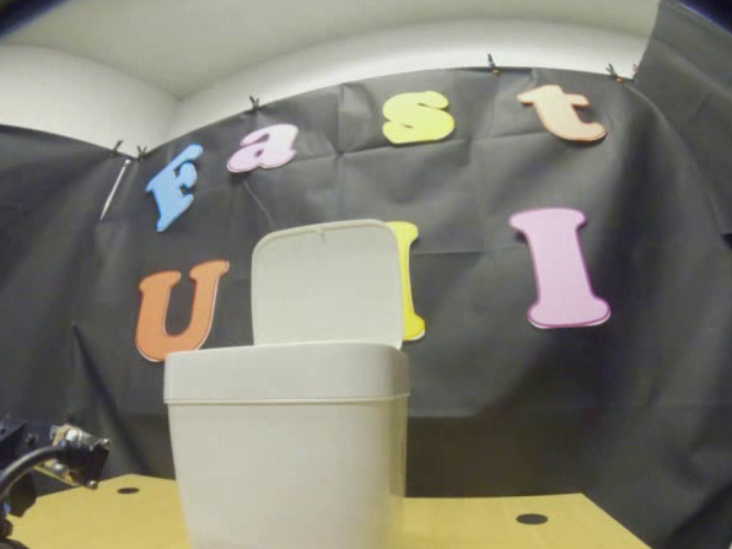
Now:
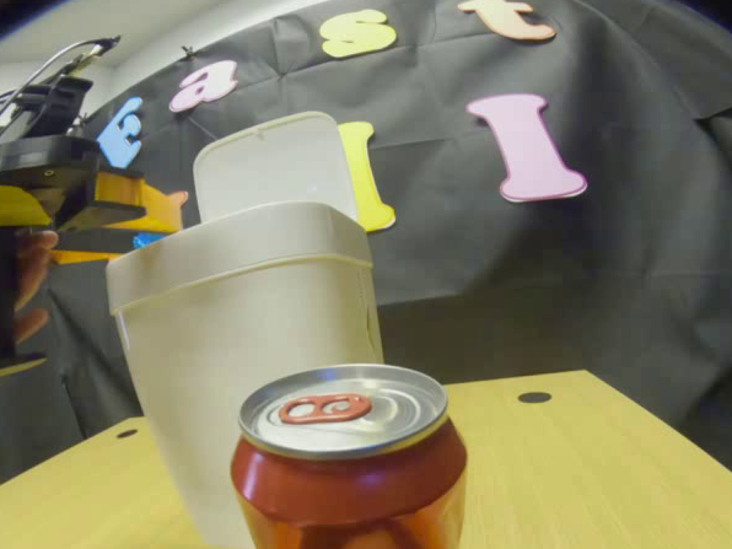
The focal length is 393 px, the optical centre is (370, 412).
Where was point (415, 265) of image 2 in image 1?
[437, 382]
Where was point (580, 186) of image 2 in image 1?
[603, 314]
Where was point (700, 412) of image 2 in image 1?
[683, 535]
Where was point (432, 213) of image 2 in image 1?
[461, 331]
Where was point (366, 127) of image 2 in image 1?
[412, 229]
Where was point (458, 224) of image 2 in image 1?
[484, 345]
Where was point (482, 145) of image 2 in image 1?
[517, 263]
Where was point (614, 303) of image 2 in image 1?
[618, 431]
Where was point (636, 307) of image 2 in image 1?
[638, 435]
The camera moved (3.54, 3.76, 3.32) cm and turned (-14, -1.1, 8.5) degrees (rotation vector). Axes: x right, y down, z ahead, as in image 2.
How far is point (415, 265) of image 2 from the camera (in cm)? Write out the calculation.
Same point in image 1: (437, 382)
Lens distortion: too large to triangulate
Depth by eye ≈ 66.7 cm
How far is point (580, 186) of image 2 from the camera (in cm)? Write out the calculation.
Same point in image 1: (603, 314)
Lens distortion: too large to triangulate
Depth by eye ≈ 51.0 cm
